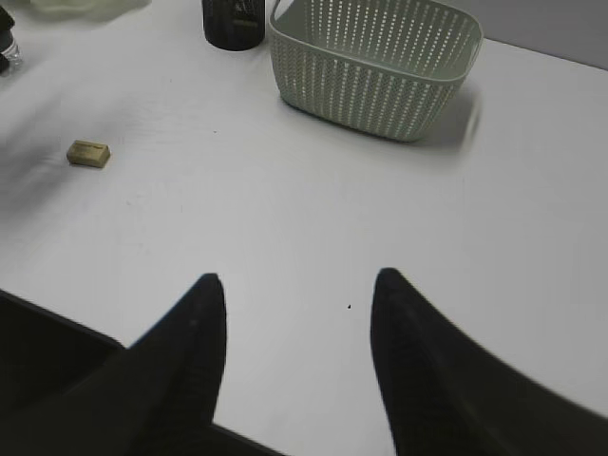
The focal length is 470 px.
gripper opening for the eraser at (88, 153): 2.4 centimetres
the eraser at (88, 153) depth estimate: 44.0 centimetres
